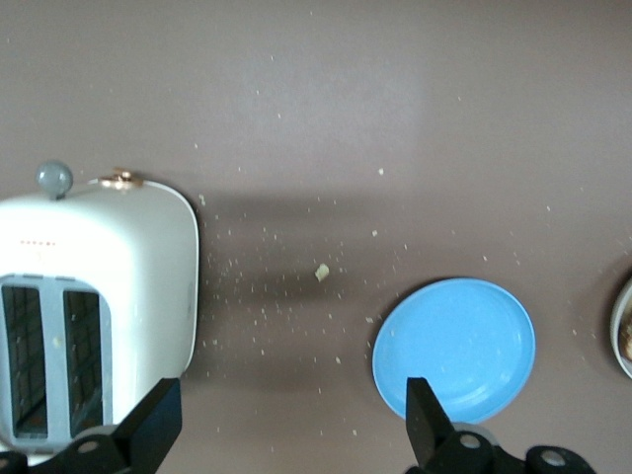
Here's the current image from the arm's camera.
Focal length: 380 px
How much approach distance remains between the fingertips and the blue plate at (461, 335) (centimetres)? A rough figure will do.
30
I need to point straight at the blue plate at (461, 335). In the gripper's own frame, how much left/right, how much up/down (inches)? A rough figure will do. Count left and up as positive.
-7, -3
